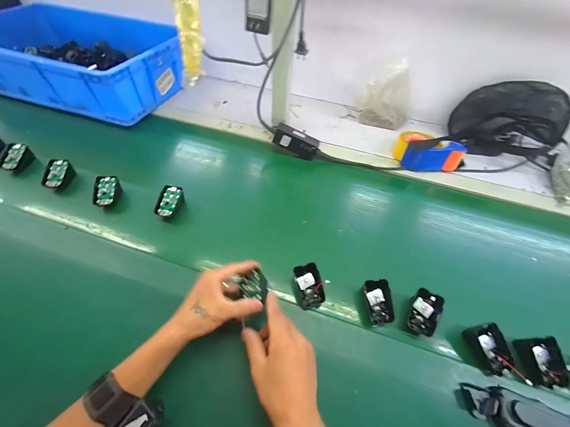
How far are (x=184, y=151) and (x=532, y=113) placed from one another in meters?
0.894

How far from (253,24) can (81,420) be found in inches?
25.34

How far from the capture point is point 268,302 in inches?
13.66

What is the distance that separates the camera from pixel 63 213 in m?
0.563

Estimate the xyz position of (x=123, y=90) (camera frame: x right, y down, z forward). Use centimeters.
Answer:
(-41.5, -31.8, 62.2)

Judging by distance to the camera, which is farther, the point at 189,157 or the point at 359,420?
the point at 189,157

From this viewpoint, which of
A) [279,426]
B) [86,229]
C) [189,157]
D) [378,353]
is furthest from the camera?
[189,157]

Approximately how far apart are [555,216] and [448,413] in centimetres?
53.9

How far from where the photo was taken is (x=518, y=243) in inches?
20.60

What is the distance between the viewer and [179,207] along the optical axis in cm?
52.8

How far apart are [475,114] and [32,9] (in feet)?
5.307

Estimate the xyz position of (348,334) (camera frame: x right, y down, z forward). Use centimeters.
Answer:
(10.1, 19.3, 38.5)

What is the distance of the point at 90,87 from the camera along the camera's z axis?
621 mm

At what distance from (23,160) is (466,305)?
1.078 m

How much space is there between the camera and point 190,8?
172 millimetres

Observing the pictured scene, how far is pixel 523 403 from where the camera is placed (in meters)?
0.324

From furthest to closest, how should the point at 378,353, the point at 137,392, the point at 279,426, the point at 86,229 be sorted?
the point at 86,229 → the point at 378,353 → the point at 137,392 → the point at 279,426

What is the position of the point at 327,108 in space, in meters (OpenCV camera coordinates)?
(0.142, -0.351, 0.810)

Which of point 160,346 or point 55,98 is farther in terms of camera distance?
point 55,98

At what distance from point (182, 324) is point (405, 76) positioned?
31.93 inches

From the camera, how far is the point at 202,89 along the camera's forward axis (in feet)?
2.794

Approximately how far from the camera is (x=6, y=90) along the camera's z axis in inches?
29.13
